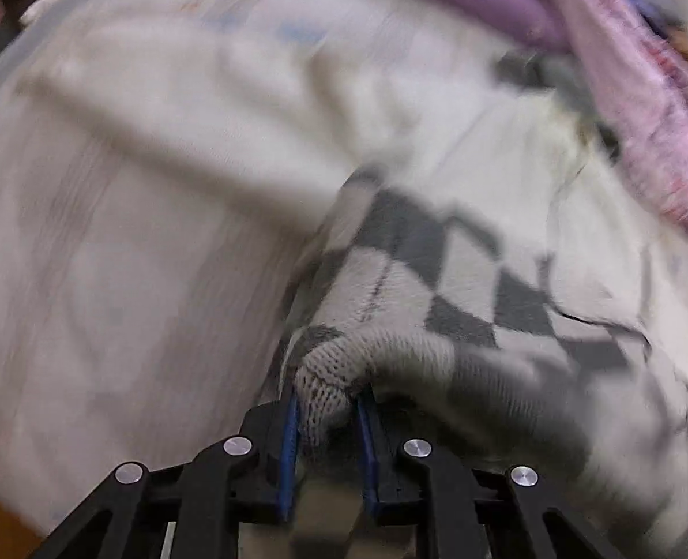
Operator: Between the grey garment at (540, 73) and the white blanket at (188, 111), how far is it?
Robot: 48.2 centimeters
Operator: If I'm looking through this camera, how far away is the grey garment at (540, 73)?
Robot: 40.7 centimeters
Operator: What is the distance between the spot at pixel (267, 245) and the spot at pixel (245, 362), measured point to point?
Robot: 9.0 centimeters
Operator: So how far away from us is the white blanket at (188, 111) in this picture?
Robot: 27.3 centimeters
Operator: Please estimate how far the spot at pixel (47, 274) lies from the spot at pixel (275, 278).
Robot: 19.6 centimeters
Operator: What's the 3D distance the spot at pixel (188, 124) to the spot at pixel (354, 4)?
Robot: 31.7 centimeters
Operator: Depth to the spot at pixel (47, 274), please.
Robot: 21.4 centimeters
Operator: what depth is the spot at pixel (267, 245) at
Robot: 26.7 centimeters
